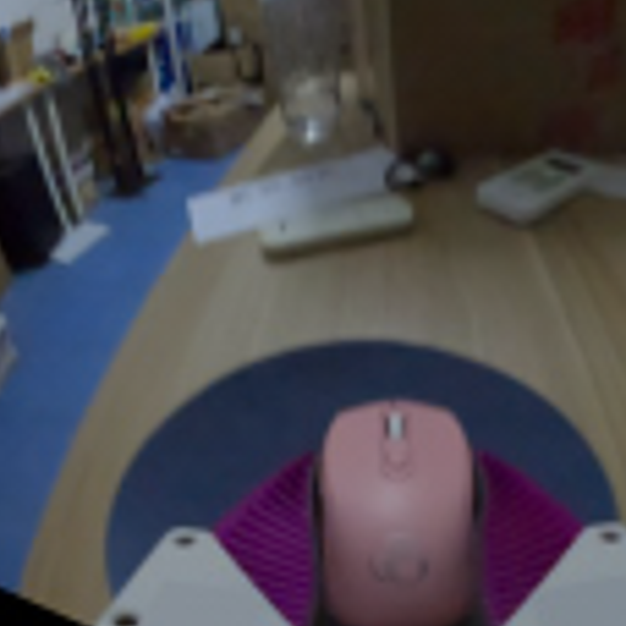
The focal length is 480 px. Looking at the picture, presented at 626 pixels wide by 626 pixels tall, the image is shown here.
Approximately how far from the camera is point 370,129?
563 millimetres

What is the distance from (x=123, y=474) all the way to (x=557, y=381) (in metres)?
0.23

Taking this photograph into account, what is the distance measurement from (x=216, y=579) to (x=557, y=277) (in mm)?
291

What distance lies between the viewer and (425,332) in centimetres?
27.9

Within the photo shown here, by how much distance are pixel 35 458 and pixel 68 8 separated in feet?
8.85

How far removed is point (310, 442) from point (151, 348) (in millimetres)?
136

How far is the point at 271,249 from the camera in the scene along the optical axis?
359mm

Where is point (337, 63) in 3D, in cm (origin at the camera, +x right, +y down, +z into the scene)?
(2.1, -28.9, 50.7)

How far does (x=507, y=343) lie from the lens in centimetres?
25.9

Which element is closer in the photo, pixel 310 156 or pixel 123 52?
pixel 310 156

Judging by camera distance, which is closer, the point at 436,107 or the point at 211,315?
the point at 211,315

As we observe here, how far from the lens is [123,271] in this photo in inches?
69.69

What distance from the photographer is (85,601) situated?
173 mm

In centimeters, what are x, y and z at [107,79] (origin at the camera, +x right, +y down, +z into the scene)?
(-114.4, -119.1, 216.5)

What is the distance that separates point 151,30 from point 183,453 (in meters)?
3.07

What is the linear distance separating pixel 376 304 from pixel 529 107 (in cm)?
29.0

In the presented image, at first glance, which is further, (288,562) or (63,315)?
(63,315)

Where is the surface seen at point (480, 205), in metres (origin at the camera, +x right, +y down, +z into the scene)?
(0.141, -0.090, 0.382)

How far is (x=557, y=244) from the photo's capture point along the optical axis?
0.32 metres

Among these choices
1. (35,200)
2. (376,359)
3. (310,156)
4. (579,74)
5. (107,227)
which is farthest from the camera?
(107,227)

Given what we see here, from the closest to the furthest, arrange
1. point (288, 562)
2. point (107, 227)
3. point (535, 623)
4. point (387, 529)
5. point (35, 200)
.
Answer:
point (535, 623)
point (288, 562)
point (387, 529)
point (35, 200)
point (107, 227)

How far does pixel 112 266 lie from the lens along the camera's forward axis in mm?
1814

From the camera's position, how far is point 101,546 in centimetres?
19.7
